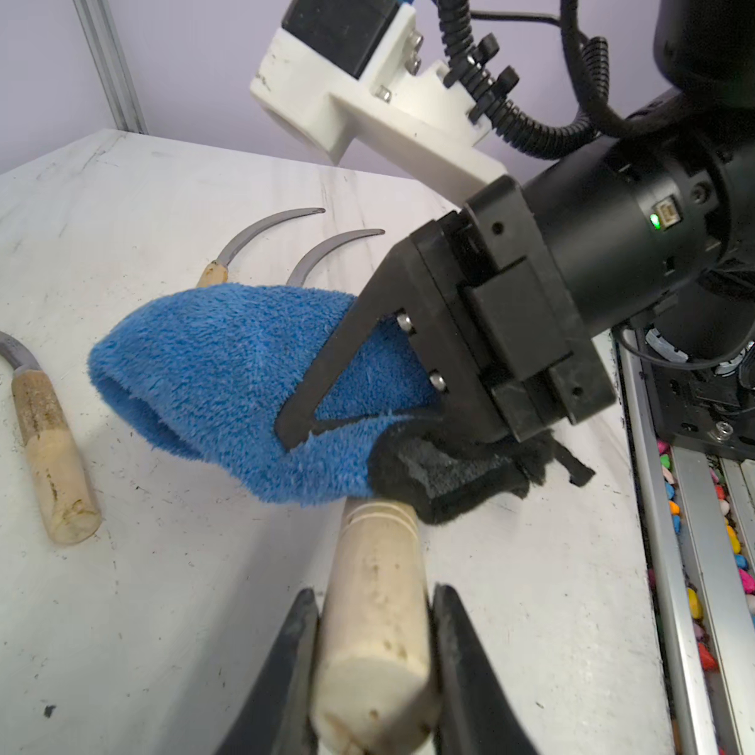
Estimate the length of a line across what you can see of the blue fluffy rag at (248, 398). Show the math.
Physical size ≈ 6.8 cm
Opposite edges: (216, 464), (304, 288)
Size in the image = √((304 - 216)² + (464 - 288)²) = 197 px
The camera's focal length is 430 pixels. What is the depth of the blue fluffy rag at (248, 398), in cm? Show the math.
Distance from the camera = focal length · physical size / size in the image = 430 · 6.8 / 197 = 14.8 cm
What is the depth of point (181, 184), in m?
0.522
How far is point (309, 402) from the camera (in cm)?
15.2
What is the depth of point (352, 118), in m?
0.138
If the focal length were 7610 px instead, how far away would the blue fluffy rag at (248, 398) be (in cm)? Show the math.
Distance from the camera = focal length · physical size / size in the image = 7610 · 6.8 / 197 = 262.7 cm
